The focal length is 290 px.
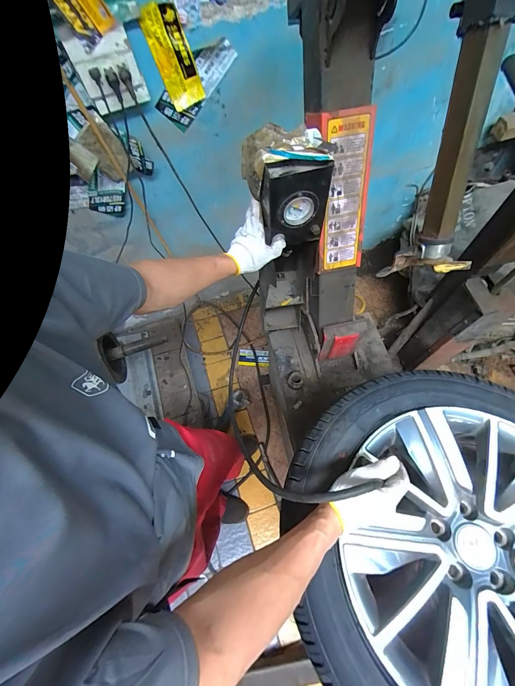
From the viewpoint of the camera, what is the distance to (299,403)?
38.62 inches

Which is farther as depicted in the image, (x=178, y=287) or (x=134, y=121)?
(x=134, y=121)

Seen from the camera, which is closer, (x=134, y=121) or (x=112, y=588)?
(x=112, y=588)

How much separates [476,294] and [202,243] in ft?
3.026

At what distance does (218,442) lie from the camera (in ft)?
2.711

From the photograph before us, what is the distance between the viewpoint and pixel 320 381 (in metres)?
1.010

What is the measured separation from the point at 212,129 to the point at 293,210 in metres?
0.581

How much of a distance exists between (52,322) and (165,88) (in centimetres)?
78.5

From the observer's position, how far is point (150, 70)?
2.318ft

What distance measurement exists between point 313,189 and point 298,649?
146.9cm

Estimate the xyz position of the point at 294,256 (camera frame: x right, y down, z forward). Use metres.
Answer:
(0.106, -0.249, 0.824)

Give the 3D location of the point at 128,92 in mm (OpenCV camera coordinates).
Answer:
(-307, -596, 683)

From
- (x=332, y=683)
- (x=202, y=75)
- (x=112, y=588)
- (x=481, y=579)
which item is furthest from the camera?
(x=202, y=75)

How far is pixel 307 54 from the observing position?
0.458m

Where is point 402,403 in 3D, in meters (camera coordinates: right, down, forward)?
(0.283, 0.118, 0.560)

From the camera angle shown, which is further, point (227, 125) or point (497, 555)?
point (227, 125)

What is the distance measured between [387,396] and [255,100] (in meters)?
0.884

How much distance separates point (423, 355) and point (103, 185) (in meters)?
1.205

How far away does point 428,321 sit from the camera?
0.929 meters

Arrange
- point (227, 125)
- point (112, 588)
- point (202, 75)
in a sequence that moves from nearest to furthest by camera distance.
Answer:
point (112, 588) < point (202, 75) < point (227, 125)

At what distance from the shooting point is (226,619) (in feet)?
1.017

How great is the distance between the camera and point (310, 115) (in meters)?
0.564

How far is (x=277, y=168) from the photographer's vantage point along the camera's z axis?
1.596 feet
